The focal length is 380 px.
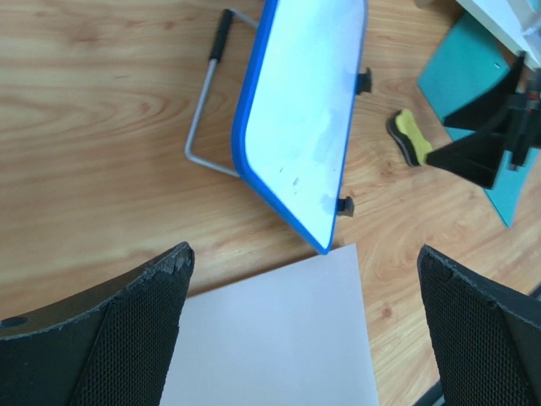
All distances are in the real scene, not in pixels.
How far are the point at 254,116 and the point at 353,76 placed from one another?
9.85 inches

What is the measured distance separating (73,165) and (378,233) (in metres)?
0.311

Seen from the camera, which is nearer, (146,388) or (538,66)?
(146,388)

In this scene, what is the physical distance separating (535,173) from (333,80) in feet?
1.963

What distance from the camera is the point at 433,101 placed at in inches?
20.80

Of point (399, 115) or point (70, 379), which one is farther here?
point (399, 115)

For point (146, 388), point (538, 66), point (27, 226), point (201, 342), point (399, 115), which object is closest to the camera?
point (146, 388)

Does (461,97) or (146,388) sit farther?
(461,97)

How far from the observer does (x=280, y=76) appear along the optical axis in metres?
0.212

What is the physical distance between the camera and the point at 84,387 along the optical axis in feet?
0.268

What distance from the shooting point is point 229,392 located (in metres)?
0.307

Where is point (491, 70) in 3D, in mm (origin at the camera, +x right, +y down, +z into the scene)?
(388, -233, 634)

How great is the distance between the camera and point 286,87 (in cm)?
22.4

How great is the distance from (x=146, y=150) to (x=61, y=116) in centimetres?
5.9

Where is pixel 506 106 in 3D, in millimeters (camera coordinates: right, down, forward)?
(218, -89, 334)

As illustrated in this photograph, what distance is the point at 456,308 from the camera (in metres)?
0.104

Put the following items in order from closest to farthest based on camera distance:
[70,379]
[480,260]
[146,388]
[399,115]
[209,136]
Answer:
[70,379] → [146,388] → [209,136] → [399,115] → [480,260]

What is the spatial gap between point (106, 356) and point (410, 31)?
1.858ft

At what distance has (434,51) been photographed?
0.550 m

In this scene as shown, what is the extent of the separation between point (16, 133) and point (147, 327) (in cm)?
21.3

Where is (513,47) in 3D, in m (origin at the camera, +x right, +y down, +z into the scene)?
(0.396, -0.254, 0.585)

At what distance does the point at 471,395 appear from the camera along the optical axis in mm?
94

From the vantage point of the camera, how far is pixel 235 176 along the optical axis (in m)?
0.338
